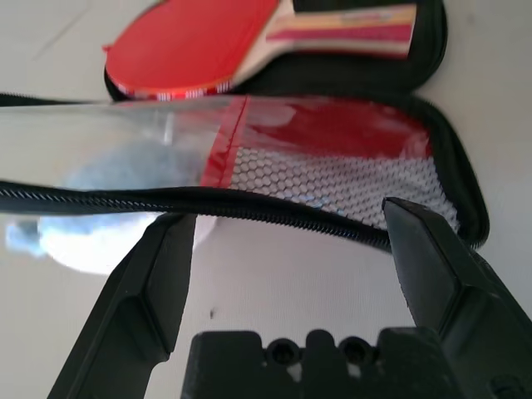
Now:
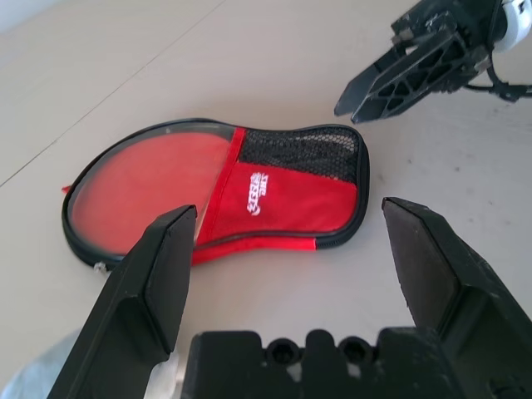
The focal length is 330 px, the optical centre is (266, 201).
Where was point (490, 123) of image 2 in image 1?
out of view
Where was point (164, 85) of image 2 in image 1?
out of view
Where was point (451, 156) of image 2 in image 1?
out of view
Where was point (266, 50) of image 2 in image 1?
out of view
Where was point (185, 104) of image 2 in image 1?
out of view
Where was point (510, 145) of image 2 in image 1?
out of view
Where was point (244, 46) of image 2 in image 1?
out of view
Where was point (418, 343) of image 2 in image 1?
on the gripper
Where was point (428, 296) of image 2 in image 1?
on the gripper
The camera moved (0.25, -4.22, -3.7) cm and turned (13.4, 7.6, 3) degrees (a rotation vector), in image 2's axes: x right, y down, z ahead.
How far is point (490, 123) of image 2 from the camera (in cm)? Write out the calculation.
In image 1: out of view, so can't triangulate
Depth by eye ≈ 31.9 cm
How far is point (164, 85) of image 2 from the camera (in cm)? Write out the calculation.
In image 1: out of view, so can't triangulate
Depth by eye ≈ 47.6 cm
